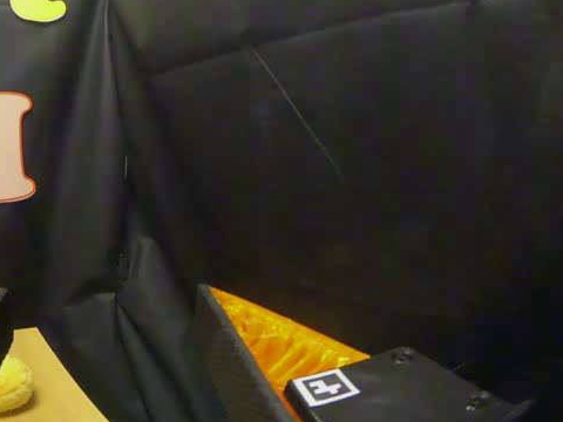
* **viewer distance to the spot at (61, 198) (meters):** 0.868
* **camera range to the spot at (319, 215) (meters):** 0.516
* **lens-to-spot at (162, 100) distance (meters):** 0.704
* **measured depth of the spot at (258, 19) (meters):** 0.481
